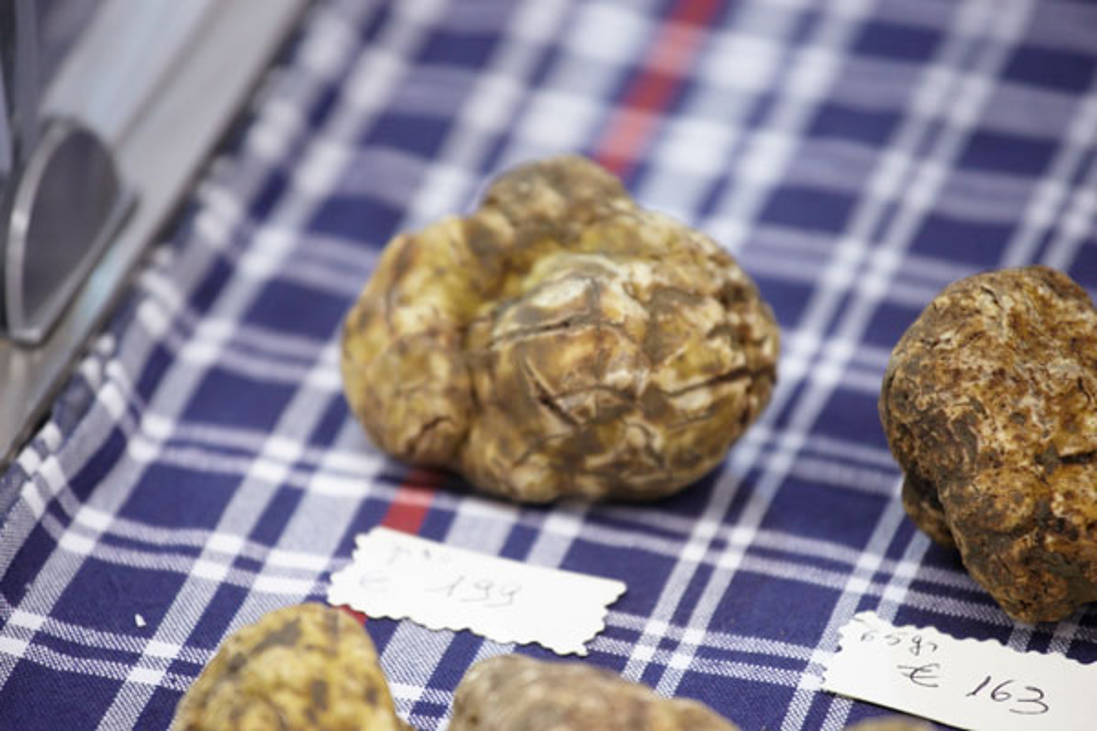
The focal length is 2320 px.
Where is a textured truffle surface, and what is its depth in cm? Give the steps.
Pixel: (558, 344)
Endpoints: (346, 333), (774, 351)
Apparent size = sqrt((774 - 346)**2 + (351 - 333)**2) = 428 px
Physical size ~ 6.2 cm
Distance from the camera = focal length * physical size / apparent size = 2320 * 6.2 / 428 = 33.6 cm
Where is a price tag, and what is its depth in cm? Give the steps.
Pixel: (474, 591)
Endpoints: (331, 576), (602, 616)
Apparent size = sqrt((602 - 331)**2 + (616 - 576)**2) = 274 px
Physical size ~ 3.9 cm
Distance from the camera = focal length * physical size / apparent size = 2320 * 3.9 / 274 = 33.0 cm
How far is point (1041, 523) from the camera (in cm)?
30.8
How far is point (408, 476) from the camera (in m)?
0.356
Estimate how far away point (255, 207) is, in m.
0.413
